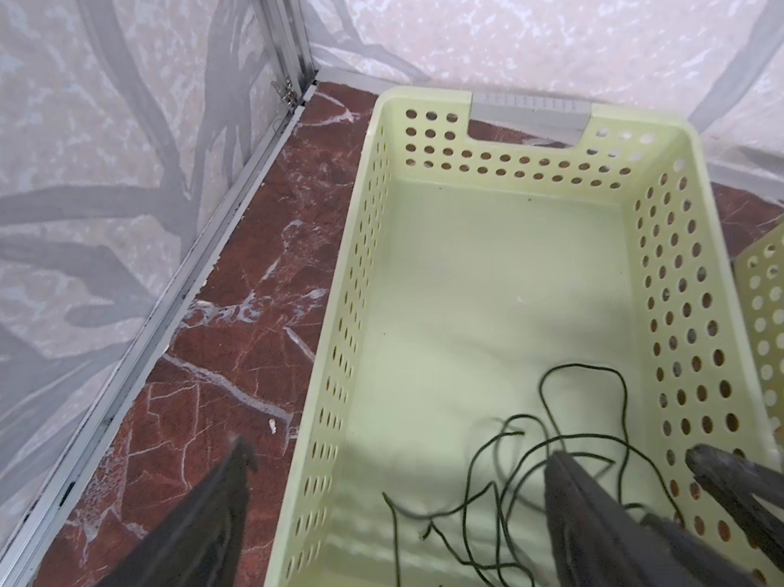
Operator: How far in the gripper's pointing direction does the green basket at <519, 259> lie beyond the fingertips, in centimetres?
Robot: 20.8
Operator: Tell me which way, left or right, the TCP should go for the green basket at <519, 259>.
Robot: right
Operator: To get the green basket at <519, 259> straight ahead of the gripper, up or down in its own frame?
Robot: down
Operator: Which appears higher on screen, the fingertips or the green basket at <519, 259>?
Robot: the green basket at <519, 259>
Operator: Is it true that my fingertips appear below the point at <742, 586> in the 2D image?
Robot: no
